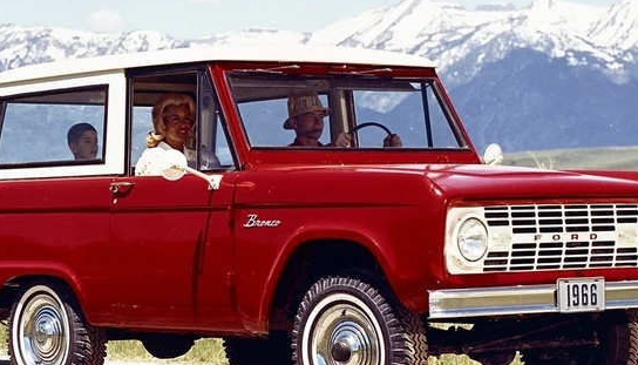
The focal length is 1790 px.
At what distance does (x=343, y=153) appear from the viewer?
11.0 metres

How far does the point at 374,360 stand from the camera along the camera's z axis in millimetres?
9668

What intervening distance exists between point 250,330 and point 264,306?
260mm

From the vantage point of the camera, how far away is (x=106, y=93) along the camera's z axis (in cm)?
1155

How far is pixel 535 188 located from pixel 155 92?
2870 millimetres

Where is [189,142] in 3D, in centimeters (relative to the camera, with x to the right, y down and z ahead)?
(-80, -25, 1114)

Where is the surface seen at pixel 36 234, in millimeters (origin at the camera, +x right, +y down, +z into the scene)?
(-1848, 337, 11679)

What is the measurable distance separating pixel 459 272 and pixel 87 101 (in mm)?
3408

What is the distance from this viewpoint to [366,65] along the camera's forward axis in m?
11.4

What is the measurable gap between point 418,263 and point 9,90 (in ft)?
13.9

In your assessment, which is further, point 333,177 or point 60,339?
point 60,339

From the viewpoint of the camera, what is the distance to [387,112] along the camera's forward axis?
1116 centimetres

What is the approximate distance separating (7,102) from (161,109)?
5.38 ft

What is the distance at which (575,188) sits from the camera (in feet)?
32.4

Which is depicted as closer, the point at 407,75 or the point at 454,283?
the point at 454,283

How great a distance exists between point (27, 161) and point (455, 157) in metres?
2.92

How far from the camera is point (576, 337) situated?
1078cm

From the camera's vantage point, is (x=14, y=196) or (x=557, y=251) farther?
(x=14, y=196)

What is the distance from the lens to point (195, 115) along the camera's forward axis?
11.2 metres

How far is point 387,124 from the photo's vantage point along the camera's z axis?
1137 cm

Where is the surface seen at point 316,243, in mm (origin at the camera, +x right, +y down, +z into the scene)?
(-16, 342, 10081)
